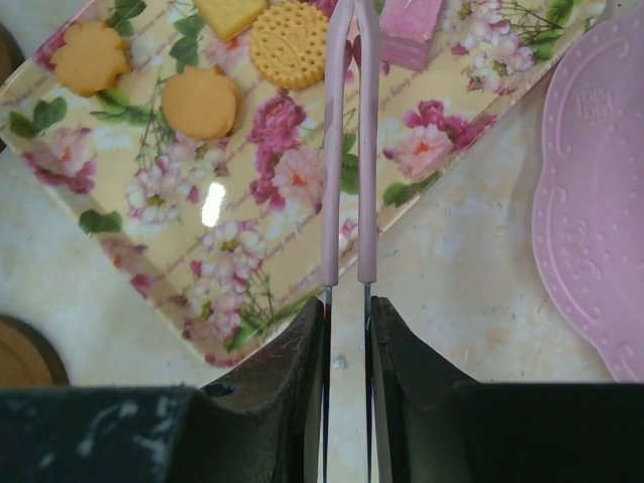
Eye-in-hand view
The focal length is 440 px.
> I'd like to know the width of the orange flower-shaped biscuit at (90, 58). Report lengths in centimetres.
Close to 3.7cm.
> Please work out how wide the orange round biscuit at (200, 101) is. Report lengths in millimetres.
Just about 42mm.
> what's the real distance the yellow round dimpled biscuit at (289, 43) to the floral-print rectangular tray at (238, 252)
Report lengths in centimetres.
Roughly 11.6cm in a straight line.
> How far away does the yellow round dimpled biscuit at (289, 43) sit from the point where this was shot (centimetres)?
23.3cm.
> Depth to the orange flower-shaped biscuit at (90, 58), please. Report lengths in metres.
It's roughly 0.240m from the lens.
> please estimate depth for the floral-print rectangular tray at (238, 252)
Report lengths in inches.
Close to 9.5in.
